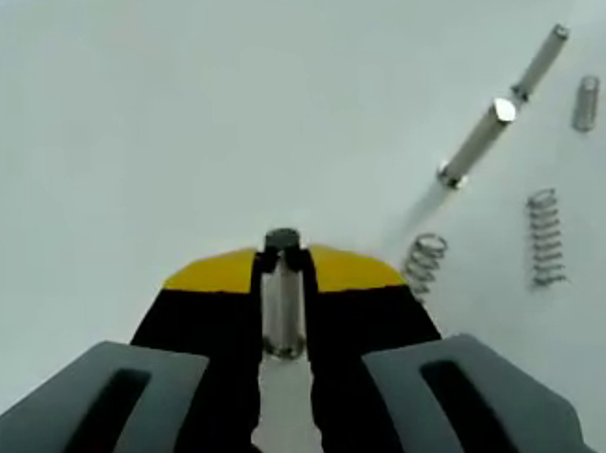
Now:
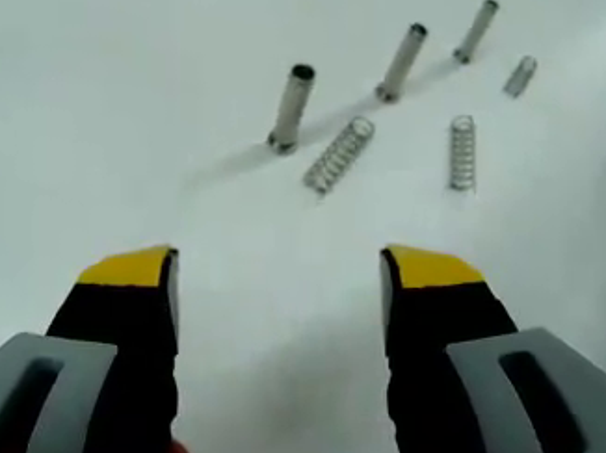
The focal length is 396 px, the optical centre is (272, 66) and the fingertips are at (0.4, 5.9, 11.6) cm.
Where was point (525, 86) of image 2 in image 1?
[593, 115]
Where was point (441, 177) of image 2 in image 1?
[523, 270]
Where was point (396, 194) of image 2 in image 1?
[477, 303]
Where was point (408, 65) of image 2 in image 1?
[479, 152]
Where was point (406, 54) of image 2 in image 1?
[477, 142]
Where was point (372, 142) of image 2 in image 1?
[442, 250]
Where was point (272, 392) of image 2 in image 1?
out of view
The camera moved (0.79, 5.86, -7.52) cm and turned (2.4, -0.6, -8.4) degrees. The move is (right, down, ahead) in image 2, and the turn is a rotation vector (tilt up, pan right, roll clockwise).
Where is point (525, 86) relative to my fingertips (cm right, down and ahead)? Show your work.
Same point in image 1: (593, 115)
Lens distortion: too large to triangulate
Estimated depth ≈ 27.9 cm
Right of the camera ≈ 20.9 cm
Down from the camera ≈ 1.6 cm
Offset = (right, down, depth) - fingertips = (20.9, 1.6, 27.9) - (0.4, 5.9, 11.6) = (20.5, -4.3, 16.3) cm
Is that point where the fingertips would close? no
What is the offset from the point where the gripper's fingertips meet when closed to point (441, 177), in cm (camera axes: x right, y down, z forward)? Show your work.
Same point in image 1: (523, 270)
Lens distortion: too large to triangulate
Estimated depth ≈ 21.5 cm
Right of the camera ≈ 10.1 cm
Down from the camera ≈ 6.6 cm
Offset = (right, down, depth) - fingertips = (10.1, 6.6, 21.5) - (0.4, 5.9, 11.6) = (9.7, 0.7, 9.9) cm
Is that point where the fingertips would close? no
